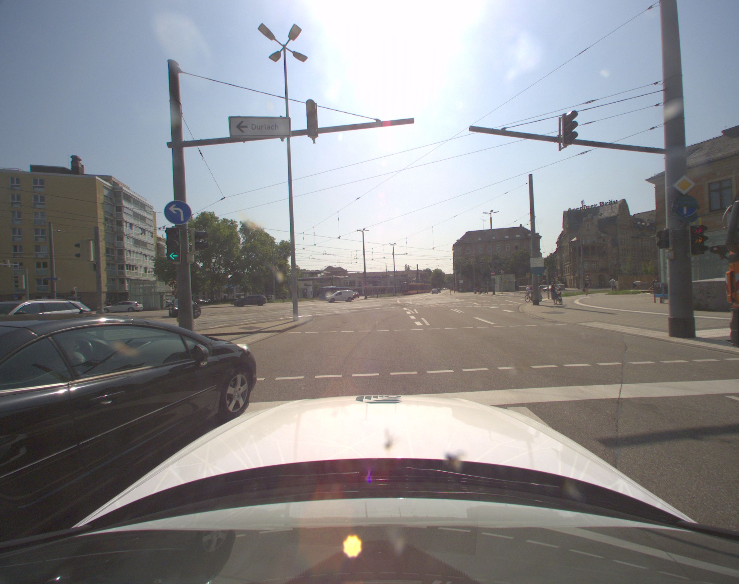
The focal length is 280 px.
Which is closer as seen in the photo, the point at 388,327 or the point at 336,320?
the point at 388,327

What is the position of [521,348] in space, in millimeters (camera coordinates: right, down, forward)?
(3771, 1471, 7129)

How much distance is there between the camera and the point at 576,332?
9634 millimetres

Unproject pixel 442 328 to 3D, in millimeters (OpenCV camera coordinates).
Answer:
(2780, 1532, 11346)

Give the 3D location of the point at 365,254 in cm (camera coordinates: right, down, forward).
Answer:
(-191, -702, 5543)

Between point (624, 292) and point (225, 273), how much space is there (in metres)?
69.9

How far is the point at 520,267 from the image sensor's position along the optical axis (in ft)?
252

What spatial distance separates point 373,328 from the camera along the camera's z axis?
11.6m

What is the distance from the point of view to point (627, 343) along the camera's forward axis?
24.5 feet

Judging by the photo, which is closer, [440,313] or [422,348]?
[422,348]

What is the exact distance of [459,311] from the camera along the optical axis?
742 inches

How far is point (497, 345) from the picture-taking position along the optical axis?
298 inches

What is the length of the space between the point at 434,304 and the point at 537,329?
15001 millimetres

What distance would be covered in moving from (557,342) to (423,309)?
13.4 meters

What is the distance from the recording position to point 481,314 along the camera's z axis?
16859mm

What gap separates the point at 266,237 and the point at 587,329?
80146mm

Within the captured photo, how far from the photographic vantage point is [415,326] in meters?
12.2

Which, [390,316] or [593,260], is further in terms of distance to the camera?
[593,260]

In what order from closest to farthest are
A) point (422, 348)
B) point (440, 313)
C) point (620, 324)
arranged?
point (422, 348), point (620, 324), point (440, 313)

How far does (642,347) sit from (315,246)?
68.2ft

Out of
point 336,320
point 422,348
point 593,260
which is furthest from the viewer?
point 593,260

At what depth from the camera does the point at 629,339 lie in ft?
26.8

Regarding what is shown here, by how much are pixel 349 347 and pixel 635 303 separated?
1949 cm
